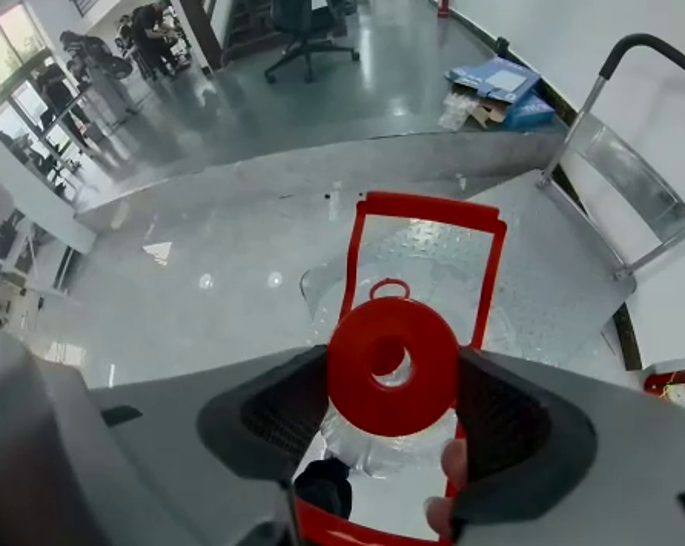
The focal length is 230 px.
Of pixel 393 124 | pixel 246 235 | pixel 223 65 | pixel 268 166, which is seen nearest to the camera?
pixel 393 124

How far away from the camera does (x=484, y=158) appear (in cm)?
85.9

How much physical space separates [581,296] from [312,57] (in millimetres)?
2260

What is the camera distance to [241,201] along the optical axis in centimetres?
127.3

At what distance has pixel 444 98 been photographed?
0.866 metres

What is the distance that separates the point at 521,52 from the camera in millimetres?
754

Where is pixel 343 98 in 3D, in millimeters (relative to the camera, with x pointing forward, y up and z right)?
(1030, 899, -36)

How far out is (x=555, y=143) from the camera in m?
0.693

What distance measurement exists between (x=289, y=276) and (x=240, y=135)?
0.791 m

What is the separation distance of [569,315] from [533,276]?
174 millimetres

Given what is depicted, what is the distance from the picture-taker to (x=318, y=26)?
0.951m

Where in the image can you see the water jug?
(390, 367)

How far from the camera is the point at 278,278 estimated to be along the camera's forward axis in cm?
105.8

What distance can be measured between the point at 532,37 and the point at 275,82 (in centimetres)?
166.8

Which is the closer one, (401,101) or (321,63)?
(401,101)

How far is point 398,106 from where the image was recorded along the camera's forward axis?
90.6cm

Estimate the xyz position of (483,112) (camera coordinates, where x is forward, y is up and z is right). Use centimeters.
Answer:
(69.7, 65.6, 55.0)

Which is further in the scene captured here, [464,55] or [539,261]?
[464,55]
